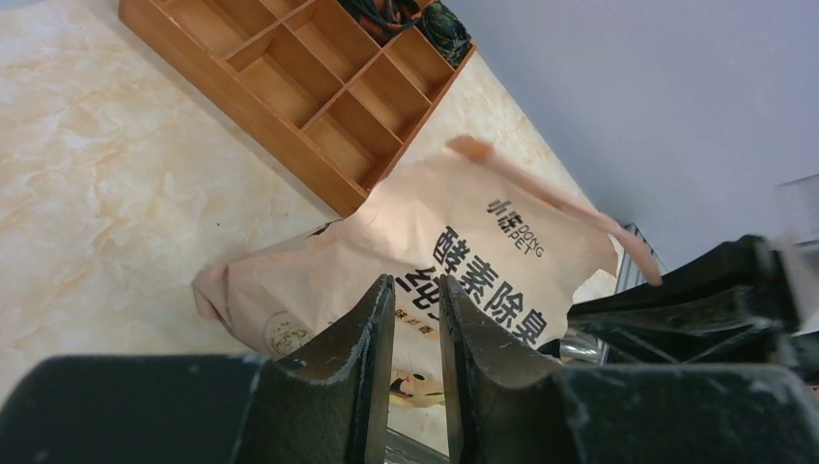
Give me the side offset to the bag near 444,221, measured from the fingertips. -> Right: 1.6 cm
